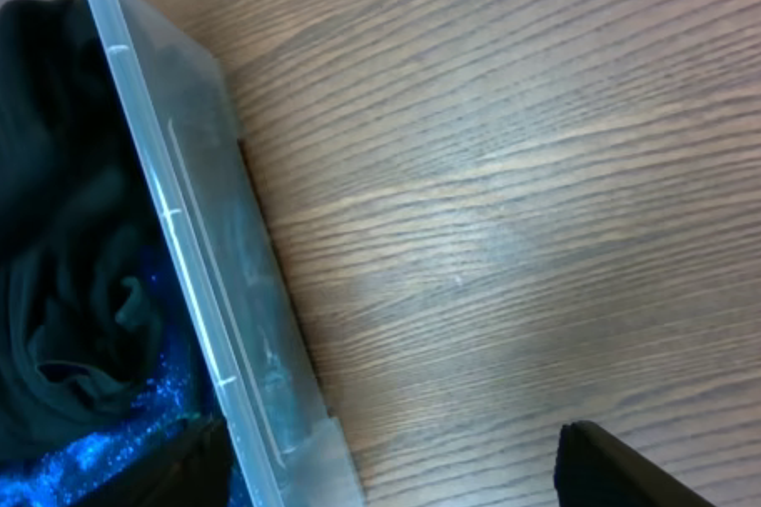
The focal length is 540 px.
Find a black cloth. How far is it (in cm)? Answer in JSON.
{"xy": [14, 326], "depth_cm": 24.8}
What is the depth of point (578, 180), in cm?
33.0
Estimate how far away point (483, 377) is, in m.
0.350
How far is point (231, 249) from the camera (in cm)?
32.3
